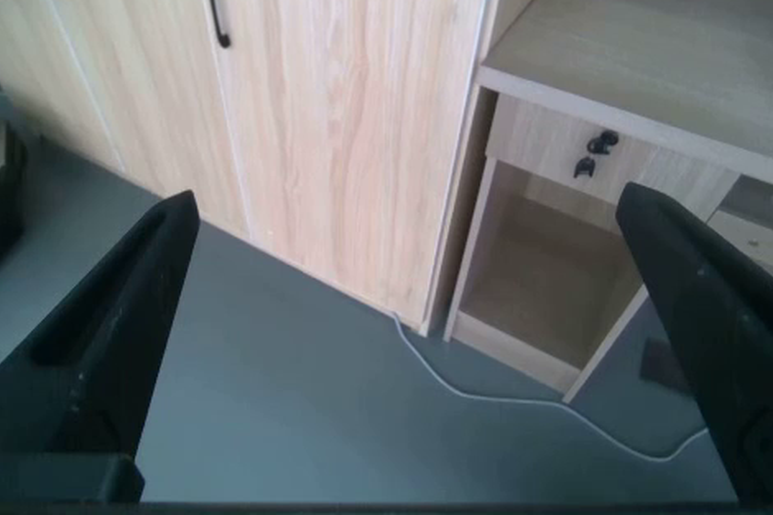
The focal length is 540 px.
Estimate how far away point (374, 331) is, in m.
1.15
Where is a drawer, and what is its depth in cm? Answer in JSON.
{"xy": [540, 137], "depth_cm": 69.1}
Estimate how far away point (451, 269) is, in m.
1.00
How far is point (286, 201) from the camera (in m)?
1.02
